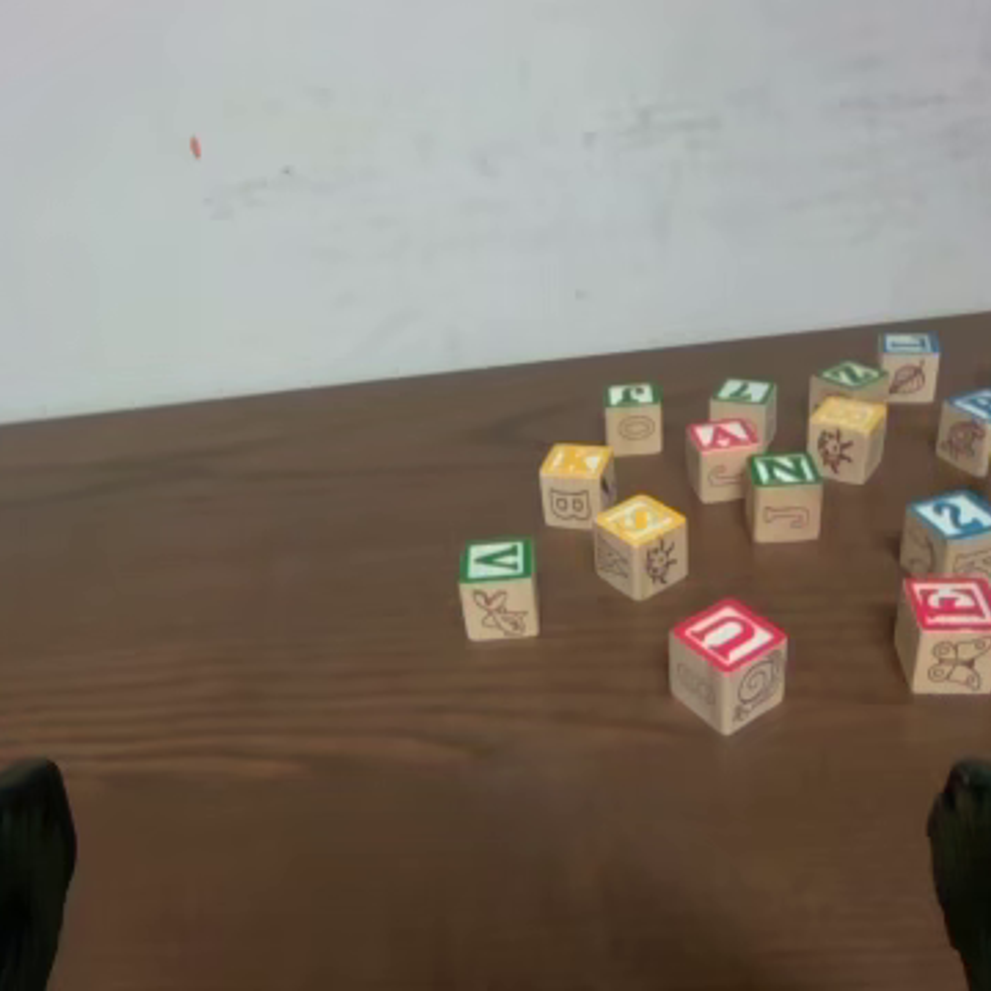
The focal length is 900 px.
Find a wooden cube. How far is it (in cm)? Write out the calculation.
Position in the image: (728, 645)
Edges: (673, 693), (786, 636)
Span in pixels = √((786 − 673)² + (693 − 636)²) = 127 px
Actual span ≈ 4.6 cm
Distance from the camera = focal length × actual span ÷ span in pixels = 900 × 4.6 ÷ 127 = 32.6 cm
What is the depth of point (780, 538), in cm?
40.4
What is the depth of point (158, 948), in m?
0.271
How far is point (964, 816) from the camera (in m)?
0.087
